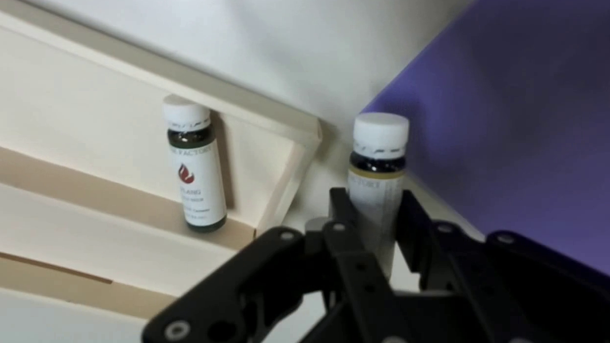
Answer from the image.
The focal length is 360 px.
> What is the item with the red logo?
a small dark bottle
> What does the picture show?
A black gripper holds a small white-capped bottle beside a pale tray containing another bottle, with a purple surface at the right.
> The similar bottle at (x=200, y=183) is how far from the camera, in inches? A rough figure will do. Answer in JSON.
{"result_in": 8}
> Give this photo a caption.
Robot gripper holding a small bottle
